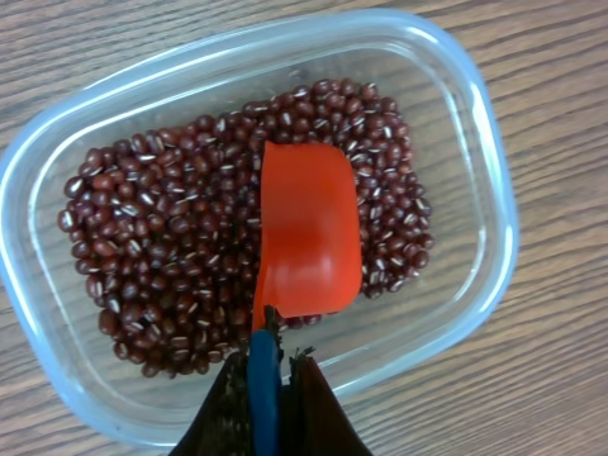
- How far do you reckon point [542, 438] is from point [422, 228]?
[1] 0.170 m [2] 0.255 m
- 1
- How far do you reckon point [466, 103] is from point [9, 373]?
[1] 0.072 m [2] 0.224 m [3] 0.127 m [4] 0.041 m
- 2
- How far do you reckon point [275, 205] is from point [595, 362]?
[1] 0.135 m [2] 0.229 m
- 2
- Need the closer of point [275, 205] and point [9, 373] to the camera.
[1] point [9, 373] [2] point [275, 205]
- 2
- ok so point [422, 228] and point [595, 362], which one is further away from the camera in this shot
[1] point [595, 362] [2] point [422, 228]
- 1
